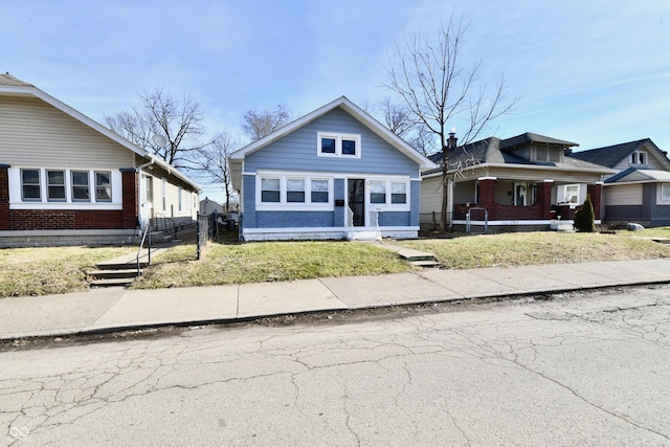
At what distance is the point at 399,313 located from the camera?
582 centimetres

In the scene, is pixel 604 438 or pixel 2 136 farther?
pixel 2 136

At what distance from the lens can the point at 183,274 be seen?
766 cm

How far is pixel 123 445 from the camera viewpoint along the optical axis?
2.44 m

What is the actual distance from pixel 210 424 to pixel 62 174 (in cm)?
1348

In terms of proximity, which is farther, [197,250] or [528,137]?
[528,137]

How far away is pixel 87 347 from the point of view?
4449 millimetres

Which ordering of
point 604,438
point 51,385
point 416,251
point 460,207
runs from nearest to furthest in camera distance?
point 604,438 < point 51,385 < point 416,251 < point 460,207

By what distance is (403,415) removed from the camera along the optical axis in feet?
9.11

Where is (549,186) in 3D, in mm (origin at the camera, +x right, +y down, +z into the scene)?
(11936, -2043, 18812)

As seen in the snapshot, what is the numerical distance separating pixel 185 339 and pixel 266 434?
2.64 meters

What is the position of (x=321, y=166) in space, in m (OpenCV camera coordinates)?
(-0.55, -2.37, 14.12)

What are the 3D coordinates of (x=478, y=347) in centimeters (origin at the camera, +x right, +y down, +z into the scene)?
(182, 156, 427)

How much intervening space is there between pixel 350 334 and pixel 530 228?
1732 cm

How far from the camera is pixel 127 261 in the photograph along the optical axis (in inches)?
330

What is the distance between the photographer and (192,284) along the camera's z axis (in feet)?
23.9

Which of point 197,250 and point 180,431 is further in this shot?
point 197,250

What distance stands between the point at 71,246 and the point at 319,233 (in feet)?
28.8

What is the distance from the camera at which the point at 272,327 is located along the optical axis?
5172mm

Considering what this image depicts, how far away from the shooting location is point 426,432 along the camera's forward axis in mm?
2529

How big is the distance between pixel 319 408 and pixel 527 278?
6988 mm

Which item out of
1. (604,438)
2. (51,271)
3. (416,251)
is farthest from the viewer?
(416,251)

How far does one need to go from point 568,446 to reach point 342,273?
20.3ft
